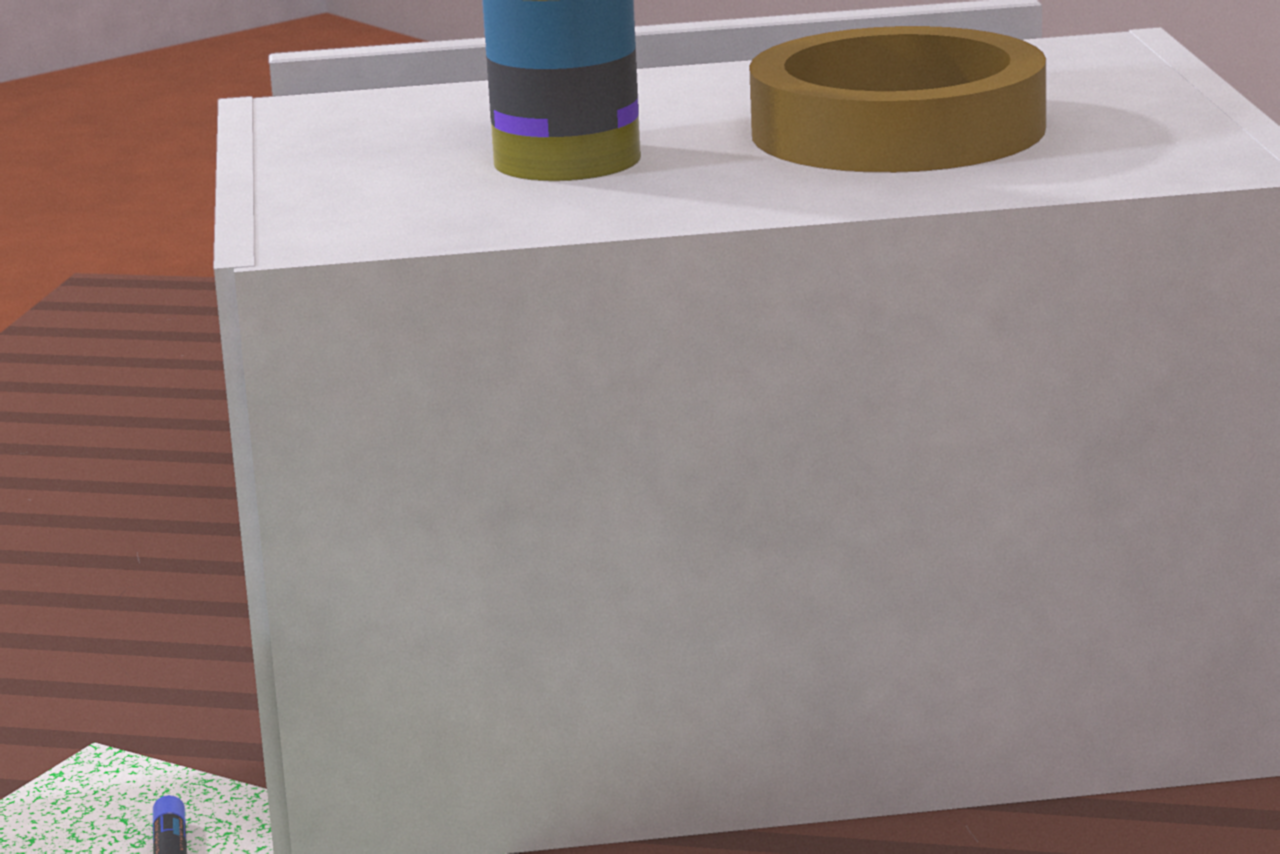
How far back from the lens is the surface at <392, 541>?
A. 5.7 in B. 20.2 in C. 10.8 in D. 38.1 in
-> D
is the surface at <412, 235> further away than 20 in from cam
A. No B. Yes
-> B
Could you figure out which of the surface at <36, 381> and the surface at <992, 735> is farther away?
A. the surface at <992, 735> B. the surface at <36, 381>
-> B
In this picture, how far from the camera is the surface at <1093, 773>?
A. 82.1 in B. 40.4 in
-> B
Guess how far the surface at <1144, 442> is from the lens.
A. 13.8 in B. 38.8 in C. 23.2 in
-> B
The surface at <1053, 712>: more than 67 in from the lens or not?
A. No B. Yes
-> A
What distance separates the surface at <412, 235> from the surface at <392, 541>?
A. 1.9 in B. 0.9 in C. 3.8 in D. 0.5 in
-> C
